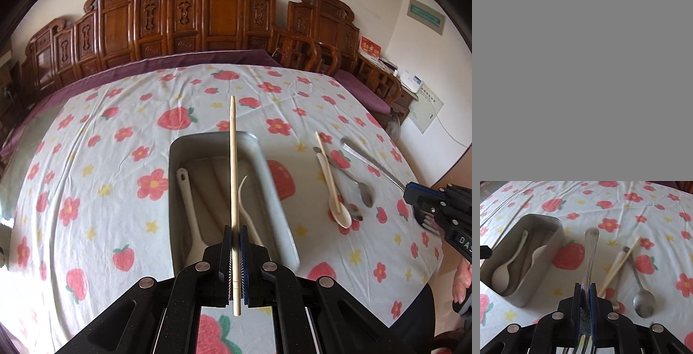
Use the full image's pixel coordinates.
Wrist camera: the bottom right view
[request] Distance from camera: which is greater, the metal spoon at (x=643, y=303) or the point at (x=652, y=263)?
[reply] The point at (x=652, y=263).
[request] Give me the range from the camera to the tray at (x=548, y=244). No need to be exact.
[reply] 270 millimetres.
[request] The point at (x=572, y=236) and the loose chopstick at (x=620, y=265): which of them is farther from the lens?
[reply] The point at (x=572, y=236).
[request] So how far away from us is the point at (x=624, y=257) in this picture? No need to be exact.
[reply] 301 millimetres.
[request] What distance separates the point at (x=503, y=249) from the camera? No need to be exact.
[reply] 297 millimetres.
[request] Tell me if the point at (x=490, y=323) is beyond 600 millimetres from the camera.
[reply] No.
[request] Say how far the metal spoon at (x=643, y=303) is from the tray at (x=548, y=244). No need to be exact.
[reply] 208 millimetres.
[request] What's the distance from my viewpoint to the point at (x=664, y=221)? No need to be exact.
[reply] 362 millimetres.
